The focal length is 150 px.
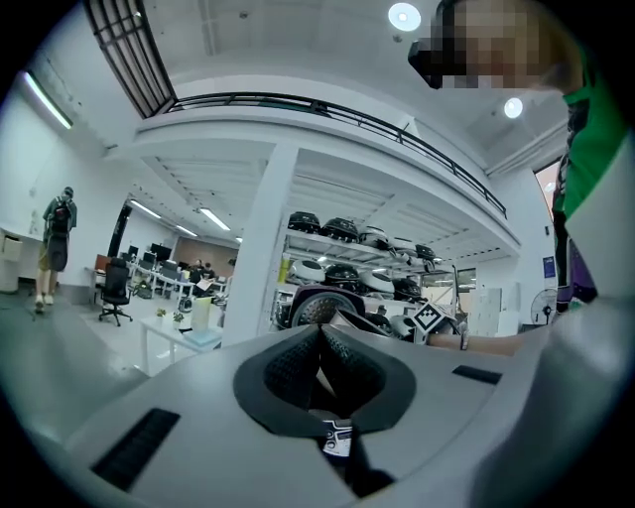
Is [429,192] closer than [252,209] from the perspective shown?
No

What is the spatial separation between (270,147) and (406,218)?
8.419 feet

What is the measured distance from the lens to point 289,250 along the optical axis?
5.688ft

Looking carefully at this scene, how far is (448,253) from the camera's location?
12.135 ft

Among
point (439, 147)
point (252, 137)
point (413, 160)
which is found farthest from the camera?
point (439, 147)

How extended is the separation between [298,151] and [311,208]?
5.472ft

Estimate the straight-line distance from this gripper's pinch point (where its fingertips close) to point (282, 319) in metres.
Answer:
1.261

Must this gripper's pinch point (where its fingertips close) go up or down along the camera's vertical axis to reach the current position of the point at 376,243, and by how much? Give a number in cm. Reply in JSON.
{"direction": "up", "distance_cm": 13.5}

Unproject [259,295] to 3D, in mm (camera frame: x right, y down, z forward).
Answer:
(-390, 284, 947)

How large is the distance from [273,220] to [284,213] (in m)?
0.179

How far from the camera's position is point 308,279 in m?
1.144

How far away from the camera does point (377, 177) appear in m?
1.443

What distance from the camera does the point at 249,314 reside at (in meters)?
0.911

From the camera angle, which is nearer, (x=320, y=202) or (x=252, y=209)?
(x=252, y=209)

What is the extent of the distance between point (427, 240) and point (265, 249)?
12.813ft

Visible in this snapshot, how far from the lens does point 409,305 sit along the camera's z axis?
4.026ft

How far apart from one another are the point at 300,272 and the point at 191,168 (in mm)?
2632

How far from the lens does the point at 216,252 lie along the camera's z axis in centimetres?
565.3

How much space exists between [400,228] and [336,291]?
3.133m

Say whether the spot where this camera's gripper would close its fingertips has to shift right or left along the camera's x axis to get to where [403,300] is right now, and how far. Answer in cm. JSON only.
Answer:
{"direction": "right", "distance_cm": 80.1}

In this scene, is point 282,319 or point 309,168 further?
point 309,168

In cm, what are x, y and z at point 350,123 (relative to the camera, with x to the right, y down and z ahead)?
(46.3, -182.5, 170.5)

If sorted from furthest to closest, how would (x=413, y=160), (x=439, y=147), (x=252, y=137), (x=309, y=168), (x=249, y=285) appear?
1. (x=439, y=147)
2. (x=309, y=168)
3. (x=413, y=160)
4. (x=252, y=137)
5. (x=249, y=285)

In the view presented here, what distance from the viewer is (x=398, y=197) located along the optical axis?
6.402 feet

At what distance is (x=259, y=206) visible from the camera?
1047 mm

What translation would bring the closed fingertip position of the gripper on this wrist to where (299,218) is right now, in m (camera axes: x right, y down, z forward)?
(-0.158, -0.329, 1.078)

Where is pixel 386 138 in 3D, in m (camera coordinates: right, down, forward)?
(0.745, -1.246, 1.316)
